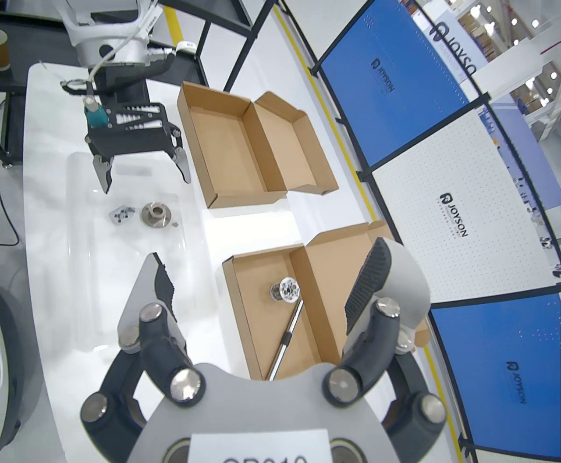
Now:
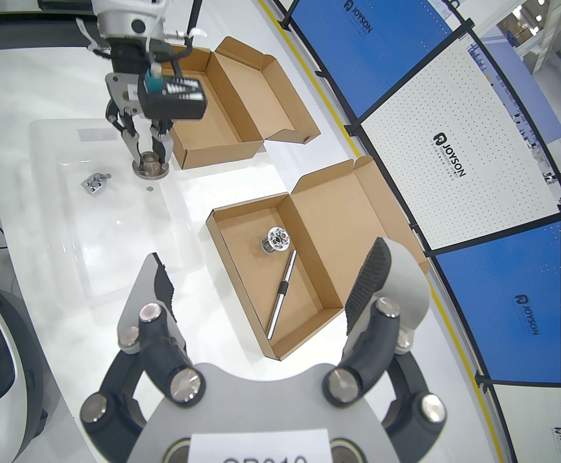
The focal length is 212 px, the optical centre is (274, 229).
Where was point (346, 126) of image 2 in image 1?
[357, 173]
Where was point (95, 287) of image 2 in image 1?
[107, 322]
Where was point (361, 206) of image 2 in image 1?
hidden
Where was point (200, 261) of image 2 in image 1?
[213, 308]
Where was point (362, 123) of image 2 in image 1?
[373, 172]
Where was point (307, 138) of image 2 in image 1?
[326, 192]
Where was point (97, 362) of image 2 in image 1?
hidden
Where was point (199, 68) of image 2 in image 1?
[236, 113]
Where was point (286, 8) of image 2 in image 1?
[317, 58]
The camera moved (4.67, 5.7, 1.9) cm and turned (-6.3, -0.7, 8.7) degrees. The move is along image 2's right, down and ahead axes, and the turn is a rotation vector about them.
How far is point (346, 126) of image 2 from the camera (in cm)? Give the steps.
In image 1: (357, 173)
Lens distortion: small
Corrected for the turn = (357, 173) rotated by (6.3, 0.7, -8.7) degrees = (352, 134)
Parallax in y = 134 − 126 = 8 px, too small to triangulate
Estimated depth ≈ 178.6 cm
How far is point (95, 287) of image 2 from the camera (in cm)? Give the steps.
In image 1: (107, 322)
Lens distortion: too large to triangulate
Estimated depth ≈ 33.3 cm
